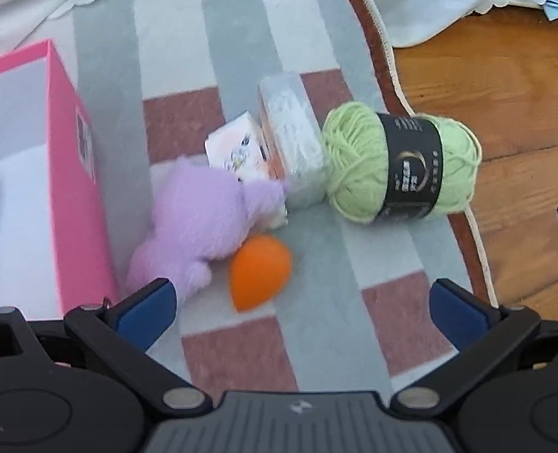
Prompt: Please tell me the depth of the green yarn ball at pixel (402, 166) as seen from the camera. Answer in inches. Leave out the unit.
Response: 9.8

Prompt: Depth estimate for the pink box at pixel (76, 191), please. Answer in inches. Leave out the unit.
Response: 8.6

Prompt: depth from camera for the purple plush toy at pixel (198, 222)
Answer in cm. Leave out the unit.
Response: 24.4

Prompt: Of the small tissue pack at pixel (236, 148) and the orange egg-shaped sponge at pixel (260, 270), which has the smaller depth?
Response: orange egg-shaped sponge

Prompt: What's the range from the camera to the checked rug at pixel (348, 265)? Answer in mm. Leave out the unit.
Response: 295

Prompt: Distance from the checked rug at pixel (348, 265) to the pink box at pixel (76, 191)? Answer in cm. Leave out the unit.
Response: 19.6

